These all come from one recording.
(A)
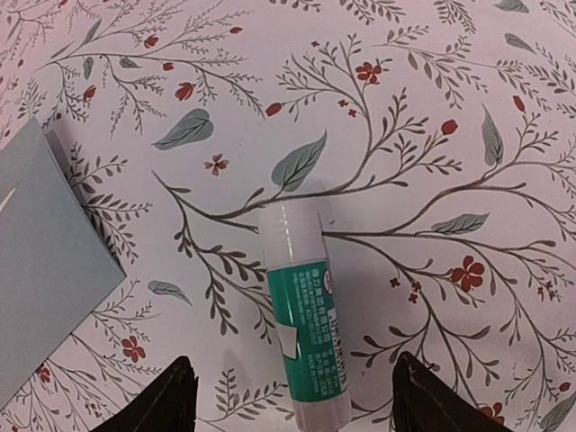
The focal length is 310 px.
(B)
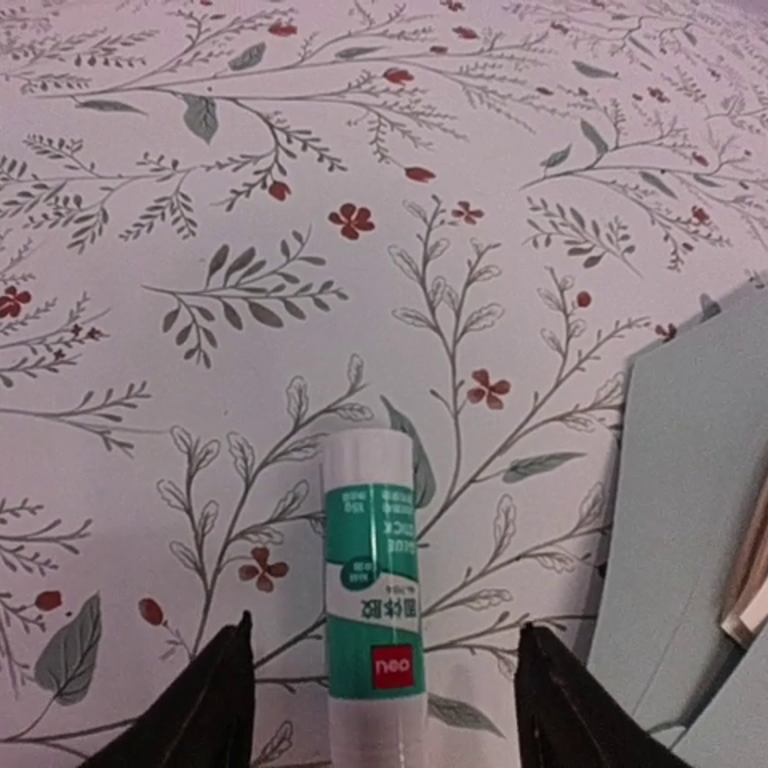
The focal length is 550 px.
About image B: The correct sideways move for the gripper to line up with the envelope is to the right.
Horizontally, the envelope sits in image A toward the left.
